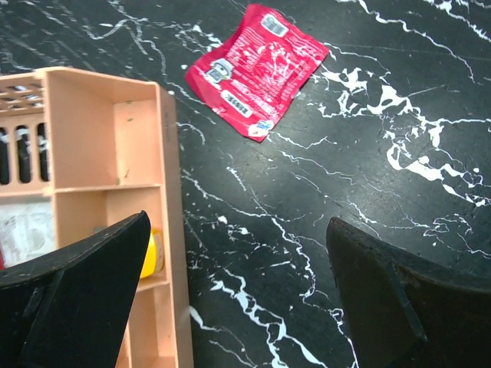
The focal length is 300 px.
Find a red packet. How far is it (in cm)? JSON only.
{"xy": [249, 80], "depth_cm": 26.6}
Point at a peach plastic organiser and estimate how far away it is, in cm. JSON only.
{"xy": [111, 130], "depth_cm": 28.0}
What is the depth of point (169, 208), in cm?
24.9
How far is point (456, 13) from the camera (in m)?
0.252
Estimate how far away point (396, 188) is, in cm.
26.1
